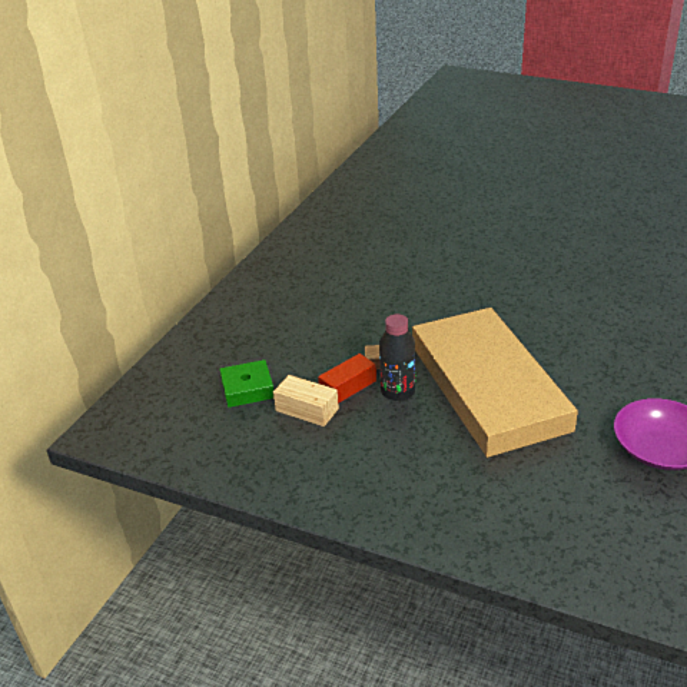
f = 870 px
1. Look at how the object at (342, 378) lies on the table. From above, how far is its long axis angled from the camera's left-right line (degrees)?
40 deg
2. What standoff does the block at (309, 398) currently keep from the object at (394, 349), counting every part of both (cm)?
6.6 centimeters
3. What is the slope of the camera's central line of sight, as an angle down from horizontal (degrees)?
37 deg
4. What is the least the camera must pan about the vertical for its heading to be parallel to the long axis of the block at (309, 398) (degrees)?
59 deg
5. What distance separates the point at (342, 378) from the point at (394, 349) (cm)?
9.1 centimeters
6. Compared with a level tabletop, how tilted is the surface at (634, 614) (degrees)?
0 deg
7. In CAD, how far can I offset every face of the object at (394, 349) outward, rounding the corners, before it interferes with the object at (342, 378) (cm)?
1.2 centimeters
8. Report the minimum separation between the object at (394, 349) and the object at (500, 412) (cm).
3.1 centimeters
